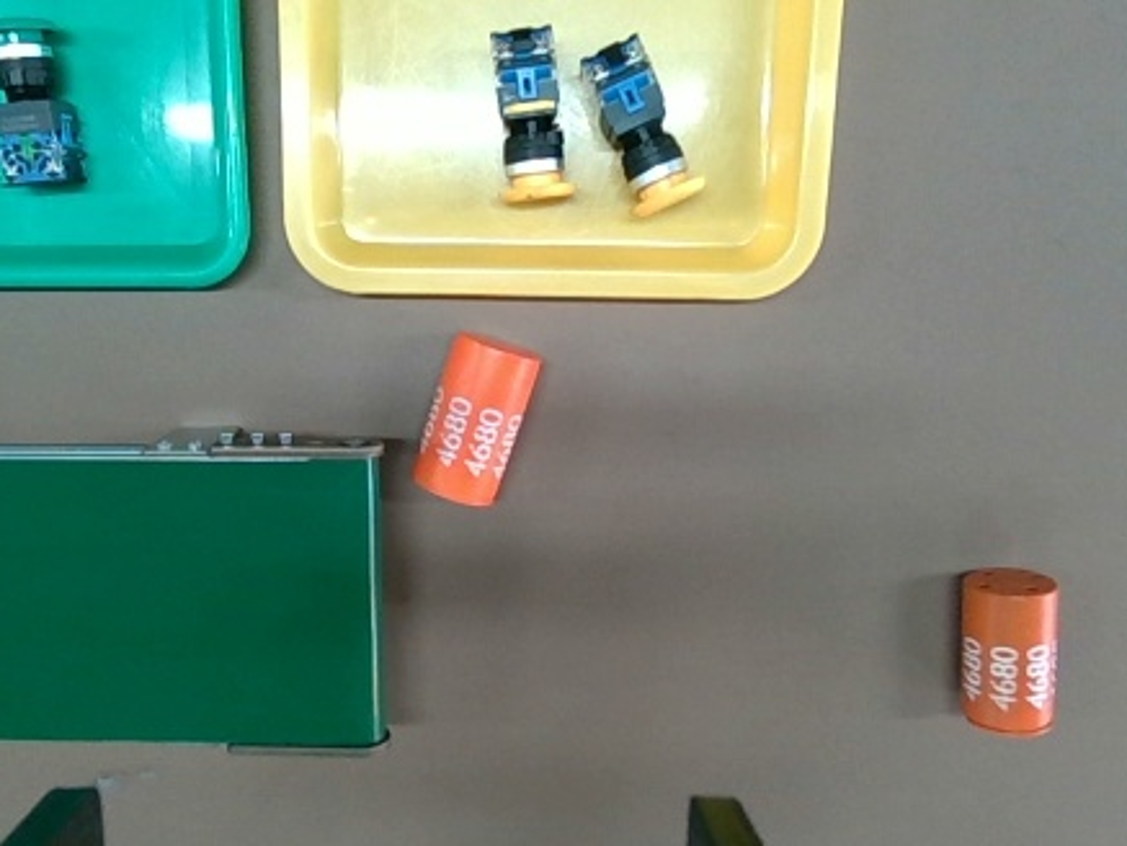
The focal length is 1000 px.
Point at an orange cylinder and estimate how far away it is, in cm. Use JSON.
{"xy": [1012, 607], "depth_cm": 51.5}
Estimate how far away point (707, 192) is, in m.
0.511
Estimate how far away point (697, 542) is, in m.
0.550
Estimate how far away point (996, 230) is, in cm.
50.8
